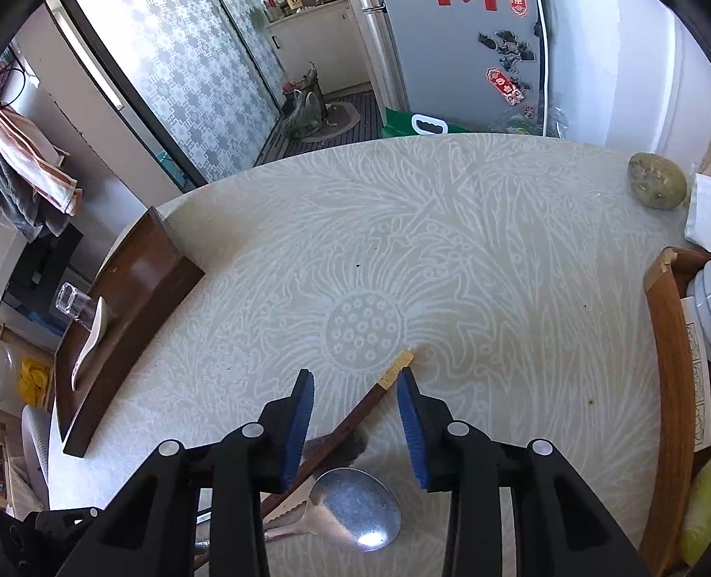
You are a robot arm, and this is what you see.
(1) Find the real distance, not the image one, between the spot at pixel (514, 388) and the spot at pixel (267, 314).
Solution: 6.1 in
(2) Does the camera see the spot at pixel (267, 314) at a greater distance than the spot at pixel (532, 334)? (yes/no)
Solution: Yes
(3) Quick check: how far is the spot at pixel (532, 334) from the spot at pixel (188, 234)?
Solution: 12.7 in
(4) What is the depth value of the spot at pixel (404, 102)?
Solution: 23.6 in
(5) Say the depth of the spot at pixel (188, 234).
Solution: 10.8 in
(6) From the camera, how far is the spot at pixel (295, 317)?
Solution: 6.9 in
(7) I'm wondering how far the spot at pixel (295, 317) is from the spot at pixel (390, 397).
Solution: 3.0 in
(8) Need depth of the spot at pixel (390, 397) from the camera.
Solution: 5.3 in
